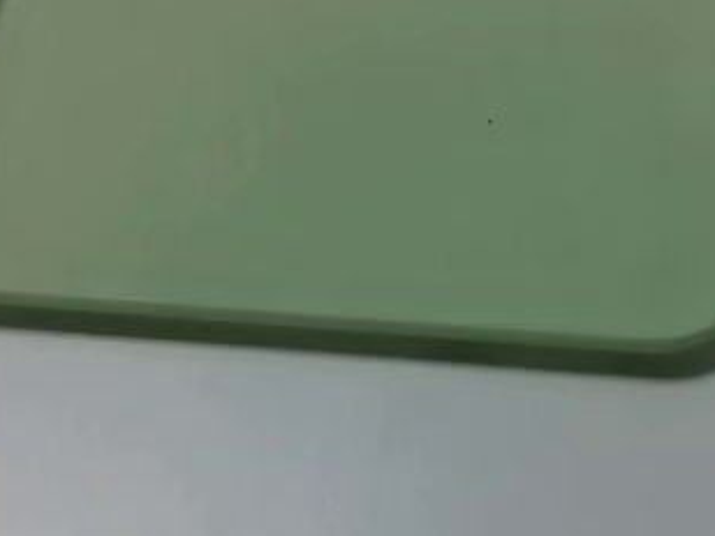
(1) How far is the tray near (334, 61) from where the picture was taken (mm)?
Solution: 467 mm
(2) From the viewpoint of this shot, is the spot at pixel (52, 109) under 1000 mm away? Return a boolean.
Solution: true
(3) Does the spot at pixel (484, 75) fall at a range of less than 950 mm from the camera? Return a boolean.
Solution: true
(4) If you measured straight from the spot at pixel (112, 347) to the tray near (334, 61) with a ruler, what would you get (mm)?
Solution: 123 mm
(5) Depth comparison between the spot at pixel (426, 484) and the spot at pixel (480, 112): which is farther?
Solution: the spot at pixel (480, 112)
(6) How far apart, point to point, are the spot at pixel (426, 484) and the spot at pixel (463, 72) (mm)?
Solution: 147 mm
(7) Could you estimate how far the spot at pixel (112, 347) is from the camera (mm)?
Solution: 413 mm
